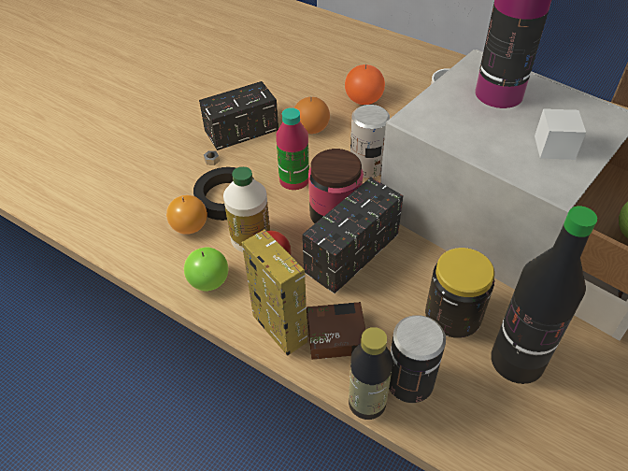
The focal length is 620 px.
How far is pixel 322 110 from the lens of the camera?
1.186m

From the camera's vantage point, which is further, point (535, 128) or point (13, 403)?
point (13, 403)

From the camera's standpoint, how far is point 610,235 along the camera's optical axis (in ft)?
2.975

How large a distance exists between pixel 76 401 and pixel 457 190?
1101 mm

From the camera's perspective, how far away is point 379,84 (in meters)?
1.243

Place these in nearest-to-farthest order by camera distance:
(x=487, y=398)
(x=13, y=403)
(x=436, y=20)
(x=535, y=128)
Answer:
(x=487, y=398) < (x=535, y=128) < (x=13, y=403) < (x=436, y=20)

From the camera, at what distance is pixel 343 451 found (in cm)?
142.8

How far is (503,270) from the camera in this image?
3.156 feet

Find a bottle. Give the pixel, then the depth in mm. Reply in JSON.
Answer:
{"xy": [370, 375], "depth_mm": 745}

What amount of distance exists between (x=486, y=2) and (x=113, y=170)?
147.9 centimetres

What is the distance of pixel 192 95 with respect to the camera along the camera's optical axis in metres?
1.318

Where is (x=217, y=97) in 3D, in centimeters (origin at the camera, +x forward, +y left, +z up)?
(118.7, 18.5, 26.3)

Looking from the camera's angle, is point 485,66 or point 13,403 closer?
point 485,66

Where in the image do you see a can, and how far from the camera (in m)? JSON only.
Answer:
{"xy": [369, 137], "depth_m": 1.067}

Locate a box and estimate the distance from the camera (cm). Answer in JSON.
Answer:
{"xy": [335, 329], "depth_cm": 89.3}

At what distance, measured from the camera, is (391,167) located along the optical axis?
0.994m

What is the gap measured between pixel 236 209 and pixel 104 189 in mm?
322

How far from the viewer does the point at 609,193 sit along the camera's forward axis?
3.160ft

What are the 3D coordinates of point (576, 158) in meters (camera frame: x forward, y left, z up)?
(0.883, -0.375, 0.110)

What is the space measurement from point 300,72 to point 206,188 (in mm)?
408
